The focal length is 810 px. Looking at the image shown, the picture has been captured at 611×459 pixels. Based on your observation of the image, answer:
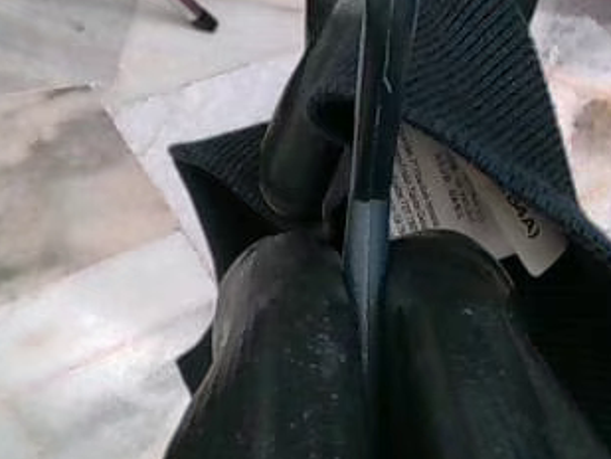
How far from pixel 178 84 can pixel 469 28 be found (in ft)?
3.413

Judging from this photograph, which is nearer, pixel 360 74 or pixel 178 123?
pixel 360 74

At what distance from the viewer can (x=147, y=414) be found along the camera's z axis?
0.918 metres

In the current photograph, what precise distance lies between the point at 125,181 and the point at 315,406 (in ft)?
3.370

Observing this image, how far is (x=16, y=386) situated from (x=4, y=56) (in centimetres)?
50.7

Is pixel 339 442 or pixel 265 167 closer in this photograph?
pixel 339 442

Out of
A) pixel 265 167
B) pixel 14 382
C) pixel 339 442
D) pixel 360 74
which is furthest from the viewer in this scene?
pixel 14 382

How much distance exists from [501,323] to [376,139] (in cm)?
2.5

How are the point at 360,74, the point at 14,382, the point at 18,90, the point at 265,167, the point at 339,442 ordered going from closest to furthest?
the point at 339,442, the point at 360,74, the point at 265,167, the point at 14,382, the point at 18,90

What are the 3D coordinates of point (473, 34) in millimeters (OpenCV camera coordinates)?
(23, -27, 110)

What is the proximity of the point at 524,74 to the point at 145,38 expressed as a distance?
1113 mm

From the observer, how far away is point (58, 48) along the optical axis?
1170 mm

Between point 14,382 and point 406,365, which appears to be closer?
point 406,365

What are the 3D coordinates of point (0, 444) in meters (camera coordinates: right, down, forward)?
(-0.353, 0.249, 0.926)

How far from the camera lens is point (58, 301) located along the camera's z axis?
0.993m

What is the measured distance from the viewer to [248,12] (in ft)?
3.808

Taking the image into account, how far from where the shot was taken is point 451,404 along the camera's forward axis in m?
0.062

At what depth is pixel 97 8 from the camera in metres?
1.195

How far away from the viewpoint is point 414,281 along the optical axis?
2.96 inches

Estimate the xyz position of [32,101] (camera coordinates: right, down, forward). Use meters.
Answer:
(-0.388, -0.181, 1.130)

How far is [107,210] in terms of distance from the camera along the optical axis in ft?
3.411

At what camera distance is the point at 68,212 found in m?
1.047
